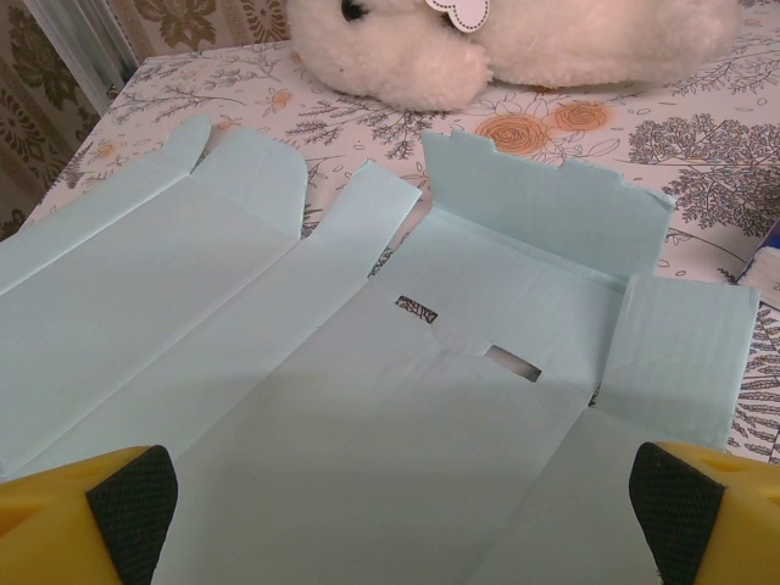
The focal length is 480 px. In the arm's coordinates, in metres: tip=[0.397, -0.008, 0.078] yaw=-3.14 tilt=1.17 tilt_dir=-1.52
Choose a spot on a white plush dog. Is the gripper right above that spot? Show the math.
White plush dog: pixel (396, 51)
Where the gripper would land: (426, 545)
Offset right in the picture ≈ -0.003 m
Offset up in the picture ≈ 0.229 m
Picture right, in the arm's axes = (cos(yaw), sin(yaw)) = (cos(-3.14), sin(-3.14)) = (-1.000, -0.002)
Picture up, in the arm's axes = (-sin(yaw), cos(yaw)) = (0.002, -1.000)
Move = offset right · picture right + offset up · picture up = -0.003 · (-1.000, -0.002) + 0.229 · (0.002, -1.000) = (0.003, -0.229) m
New position = tip + move = (0.397, -0.008) + (0.003, -0.229) = (0.400, -0.237) m
Distance to move = √(0.003² + (-0.229)²) = 0.229 m
Lined up (within 0.02 m)? 0.229 ≥ 0.02, so no
